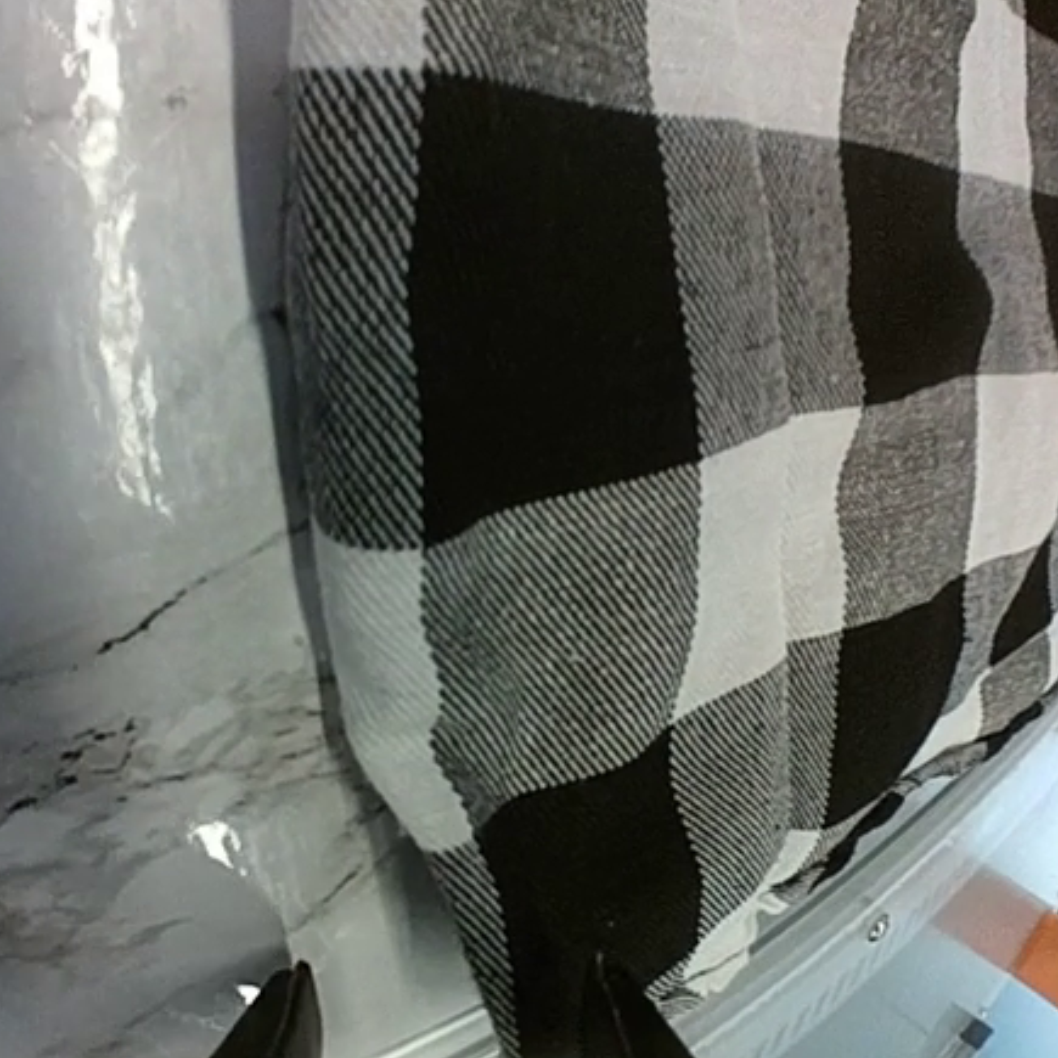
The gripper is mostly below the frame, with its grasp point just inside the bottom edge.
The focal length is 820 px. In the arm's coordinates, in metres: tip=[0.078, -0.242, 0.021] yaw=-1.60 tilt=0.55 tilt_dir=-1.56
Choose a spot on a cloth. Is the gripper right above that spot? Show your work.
Cloth: at (716, 302)
Going straight down, the gripper lands at: (396, 937)
Error right in the picture ≈ 0.045 m
Error up in the picture ≈ 0.079 m
Picture right, in the arm's axes = (cos(yaw), sin(yaw)) = (cos(-1.60), sin(-1.60)) = (-0.029, -1.000)
Picture up, in the arm's axes = (-sin(yaw), cos(yaw)) = (1.000, -0.029)
Move = error right × picture right + error up × picture up = 0.045 × (-0.029, -1.000) + 0.079 × (1.000, -0.029) = (0.078, -0.047) m
New position = tip + move = (0.078, -0.242) + (0.078, -0.047) = (0.156, -0.289) m
Length of the move = √(0.078² + (-0.047)²) = 0.091 m
Lined up (within 0.02 m)? 0.091 ≥ 0.02, so no
